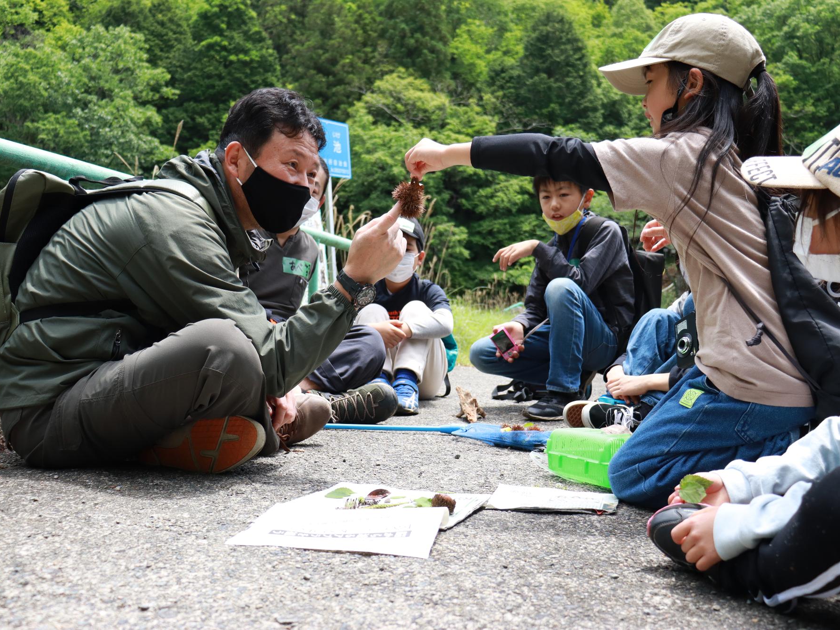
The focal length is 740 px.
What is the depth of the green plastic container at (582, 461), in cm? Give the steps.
Edges: (549, 436), (630, 436)
Actual size ~ 29.4 cm
Size in pixels = 630 - 549 = 81 px
Depth = focal length * actual size / size in pixels = 740 * 29.4 / 81 = 268.6 cm
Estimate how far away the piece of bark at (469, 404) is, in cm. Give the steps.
Edges: (455, 387), (477, 420)
Actual size ~ 22.7 cm
Size in pixels = sqrt((477 - 455)**2 + (420 - 387)**2) = 40 px
Depth = focal length * actual size / size in pixels = 740 * 22.7 / 40 = 419.9 cm
